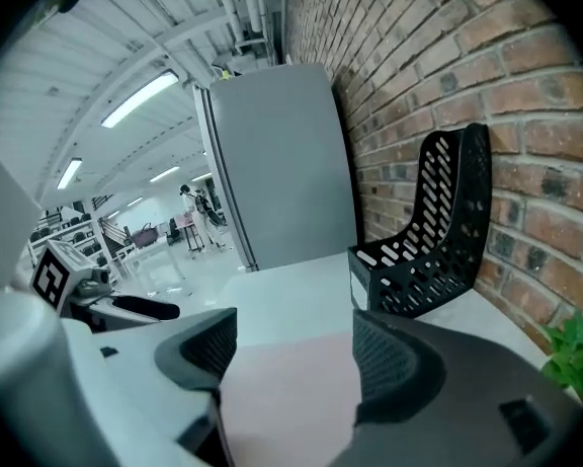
Not the pixel distance, the real one: how far is pixel (367, 371) from pixel (303, 136) in cm? Digits only.
64.8
From the camera, how far is pixel (418, 235) in cm? Digits only.
23.3
Estimate depth: pixel (309, 156). [cm] Digits only.
55.4
